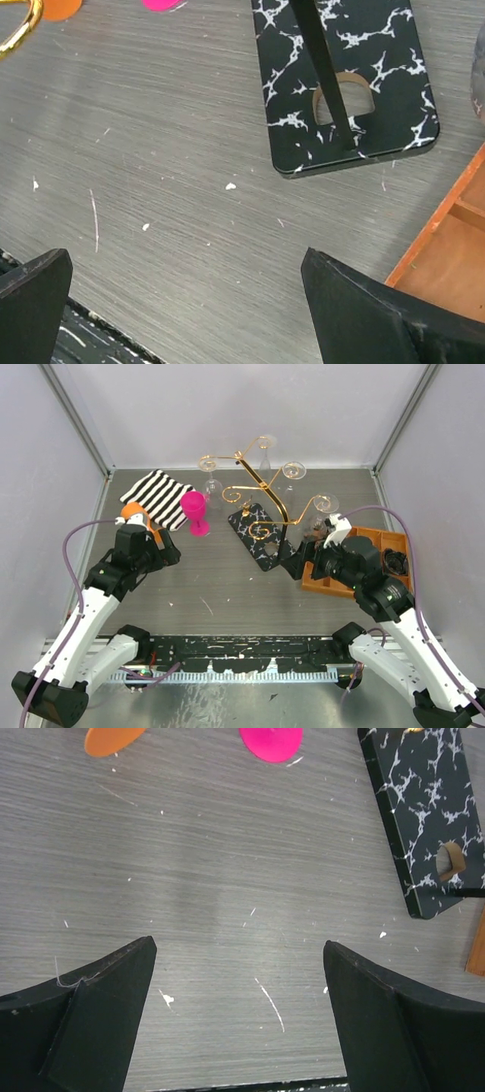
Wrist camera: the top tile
Q: 2 in forward along the gripper axis — would that still leave it short of the orange compartment tray @ <475, 257>? True or false?
A: true
Q: Tell me which way, left or right, the TCP should go for the orange compartment tray @ <475, 257>.
A: The answer is right.
